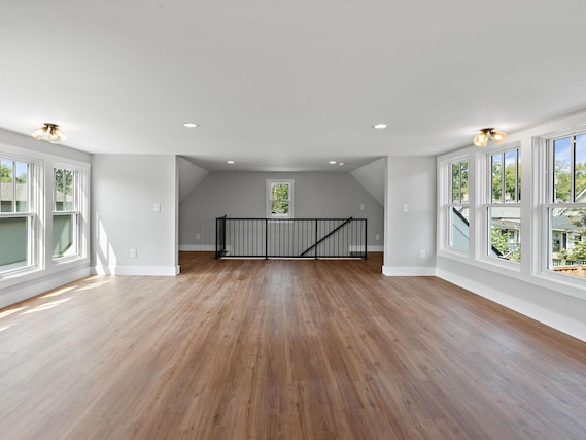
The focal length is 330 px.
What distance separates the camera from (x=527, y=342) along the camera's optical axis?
311 cm

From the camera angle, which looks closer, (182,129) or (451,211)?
(182,129)

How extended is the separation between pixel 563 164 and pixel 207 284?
486 centimetres

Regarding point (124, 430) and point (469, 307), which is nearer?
point (124, 430)

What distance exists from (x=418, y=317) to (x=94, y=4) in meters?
3.87

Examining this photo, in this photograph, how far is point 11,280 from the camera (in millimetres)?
4039

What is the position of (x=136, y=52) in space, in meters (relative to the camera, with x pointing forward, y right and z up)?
(1.96, -0.95, 1.02)

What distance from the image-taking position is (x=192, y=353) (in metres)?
2.73

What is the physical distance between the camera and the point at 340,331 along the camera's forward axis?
3311 millimetres

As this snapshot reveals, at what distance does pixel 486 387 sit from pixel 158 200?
5360 millimetres

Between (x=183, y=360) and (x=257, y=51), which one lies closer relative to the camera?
(x=257, y=51)

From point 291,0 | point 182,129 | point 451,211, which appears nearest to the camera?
point 291,0

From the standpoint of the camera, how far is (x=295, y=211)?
9344 mm

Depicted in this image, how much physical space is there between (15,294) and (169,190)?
104 inches

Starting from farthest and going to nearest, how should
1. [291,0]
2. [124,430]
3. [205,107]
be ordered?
[205,107] → [124,430] → [291,0]

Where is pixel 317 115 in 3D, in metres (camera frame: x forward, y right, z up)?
(3.40, 0.25, 1.07)

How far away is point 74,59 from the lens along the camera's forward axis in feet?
6.70

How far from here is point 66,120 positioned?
349cm

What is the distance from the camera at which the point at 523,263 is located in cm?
399

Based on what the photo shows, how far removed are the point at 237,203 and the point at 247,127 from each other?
5489 millimetres

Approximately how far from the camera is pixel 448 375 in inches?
96.5

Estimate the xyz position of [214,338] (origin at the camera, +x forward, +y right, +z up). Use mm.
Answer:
(3071, -738, -1112)

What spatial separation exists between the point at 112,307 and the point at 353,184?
6931mm
